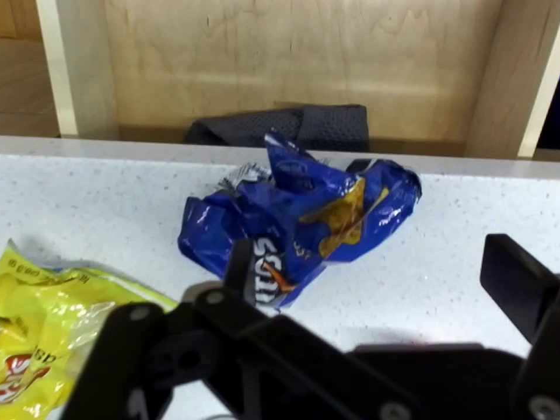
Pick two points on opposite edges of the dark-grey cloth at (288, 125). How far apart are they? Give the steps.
Actual size ≈ 15.9 cm
Endpoints: (193, 122), (367, 128)
Size in the image = √((367 − 193)² + (128 − 122)²) = 174 px
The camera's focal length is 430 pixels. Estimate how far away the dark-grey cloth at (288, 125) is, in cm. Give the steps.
Depth = focal length × actual size / size in the image = 430 × 15.9 / 174 = 39.3 cm
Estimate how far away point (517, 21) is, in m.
0.35
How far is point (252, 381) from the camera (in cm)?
9.8
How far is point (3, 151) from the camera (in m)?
0.26
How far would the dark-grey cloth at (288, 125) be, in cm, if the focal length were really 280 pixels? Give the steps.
Depth = focal length × actual size / size in the image = 280 × 15.9 / 174 = 25.6 cm
